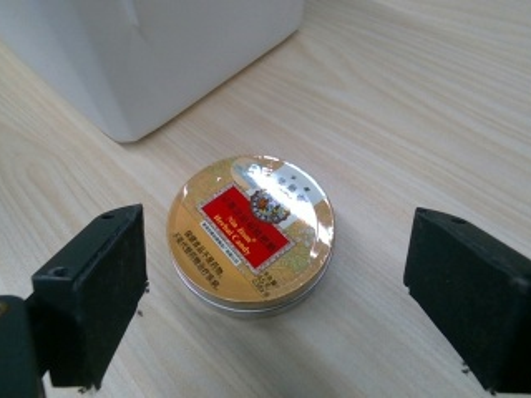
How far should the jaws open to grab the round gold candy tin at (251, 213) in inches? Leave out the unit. 2.7
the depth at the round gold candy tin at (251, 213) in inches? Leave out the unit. 6.1
